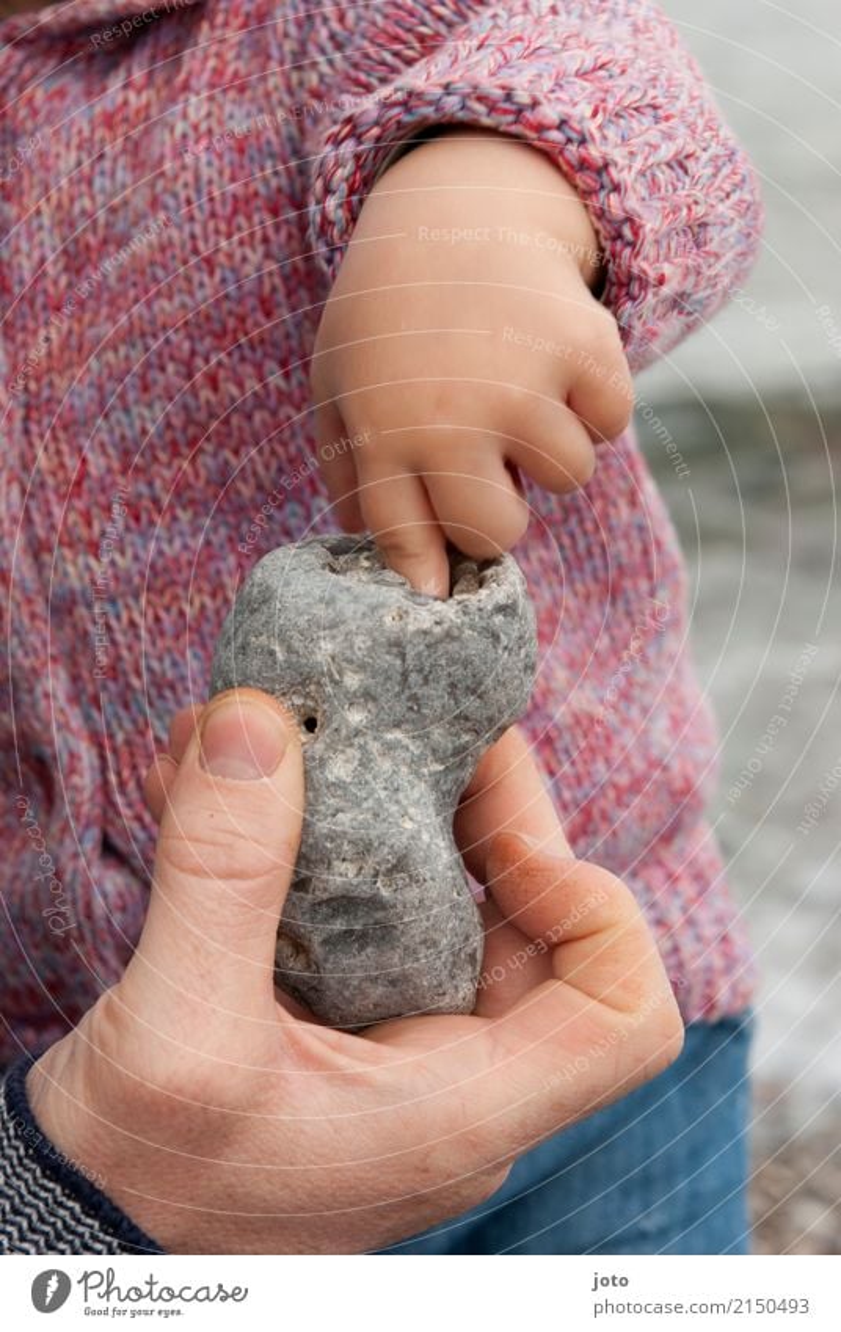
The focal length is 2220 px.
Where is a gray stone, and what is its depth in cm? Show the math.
Location: (380, 763)
Opposite edges: (371, 542), (385, 1017)
Size in pixels = sqrt((385 - 371)^2 + (1017 - 542)^2) = 475 px
Physical size ≈ 9.2 cm
Depth = focal length * physical size / size in pixels = 2220 * 9.2 / 475 = 43.0 cm
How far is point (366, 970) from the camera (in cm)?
44.1
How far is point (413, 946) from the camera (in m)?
0.44
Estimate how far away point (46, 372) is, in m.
0.51
